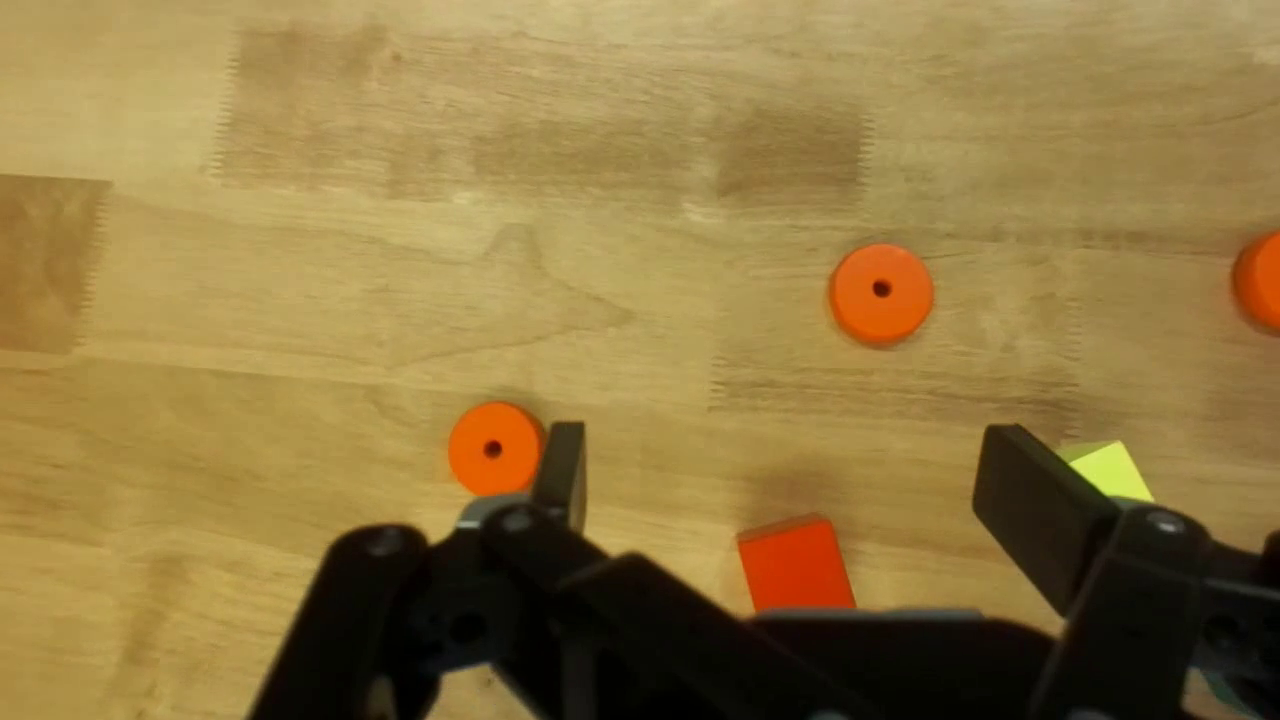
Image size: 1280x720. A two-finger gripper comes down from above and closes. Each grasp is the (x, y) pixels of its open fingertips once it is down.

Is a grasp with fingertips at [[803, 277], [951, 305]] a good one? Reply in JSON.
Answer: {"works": true}

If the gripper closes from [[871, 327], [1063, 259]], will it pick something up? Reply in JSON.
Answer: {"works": false, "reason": "finger_hits_object"}

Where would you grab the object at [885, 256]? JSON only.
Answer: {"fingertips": [[823, 240], [928, 354]]}

